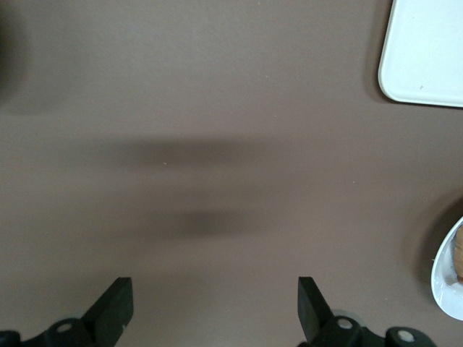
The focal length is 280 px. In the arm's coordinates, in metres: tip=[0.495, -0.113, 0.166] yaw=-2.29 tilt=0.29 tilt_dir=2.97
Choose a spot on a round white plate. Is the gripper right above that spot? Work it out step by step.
Round white plate: pixel (447, 289)
Where the gripper would land: (201, 183)
Error right in the image ~ 0.354 m
Error up in the image ~ -0.191 m
Image right, in the arm's axes = (cos(yaw), sin(yaw)) = (cos(-2.29), sin(-2.29)) = (-0.659, -0.752)
Image up, in the arm's axes = (-sin(yaw), cos(yaw)) = (0.752, -0.659)
Move = error right * image right + error up * image up = 0.354 * (-0.659, -0.752) + (-0.191) * (0.752, -0.659) = (-0.377, -0.140) m
Goal = tip + move = (0.495, -0.113) + (-0.377, -0.140) = (0.118, -0.253) m
Length of the move = sqrt((-0.377)**2 + (-0.140)**2) = 0.402 m
Lined up (within 0.02 m)? 0.402 >= 0.02, so no
